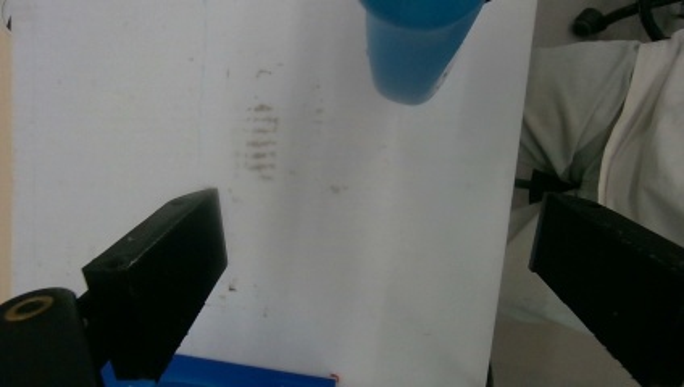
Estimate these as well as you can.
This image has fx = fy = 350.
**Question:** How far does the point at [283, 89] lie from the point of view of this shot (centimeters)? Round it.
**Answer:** About 33 centimeters.

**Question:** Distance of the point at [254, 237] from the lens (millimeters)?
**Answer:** 340 millimeters, roughly.

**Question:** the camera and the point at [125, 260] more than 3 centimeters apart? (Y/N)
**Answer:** Y

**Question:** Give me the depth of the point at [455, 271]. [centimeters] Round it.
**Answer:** Maybe 32 centimeters.

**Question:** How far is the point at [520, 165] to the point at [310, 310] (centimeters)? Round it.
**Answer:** About 36 centimeters, straight-line.

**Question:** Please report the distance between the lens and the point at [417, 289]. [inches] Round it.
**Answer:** 13 inches, roughly.

